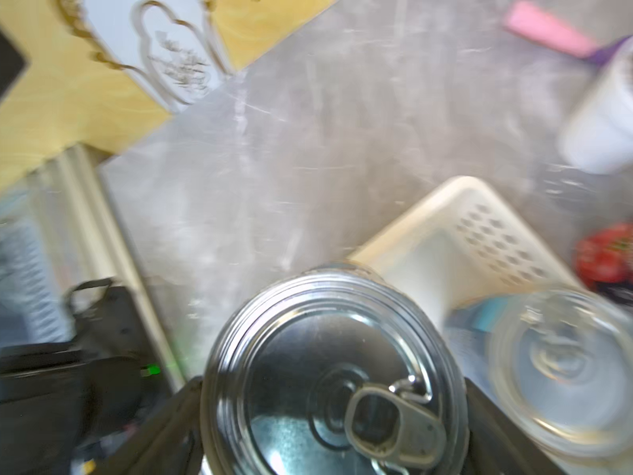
- Could you work out the distance between the metal-topped can located at column 307, row 349 and the blue-labelled can located at column 567, row 370? In meters, please.
- Just about 0.159 m.
- How much extra depth does the surface at column 41, row 171 have over the metal-topped can located at column 307, row 349? In meters, please.
- I'd say 0.280 m.
- Can you measure the surface at column 41, row 171 to the surface at column 69, row 114? In meters, please.
- About 0.082 m apart.
- The blue-labelled can located at column 567, row 370 is how far from the camera? In meters, please.
- Depth: 0.144 m.
- the surface at column 69, row 114 or the surface at column 205, row 77 nearer to camera
- The surface at column 69, row 114 is in front.
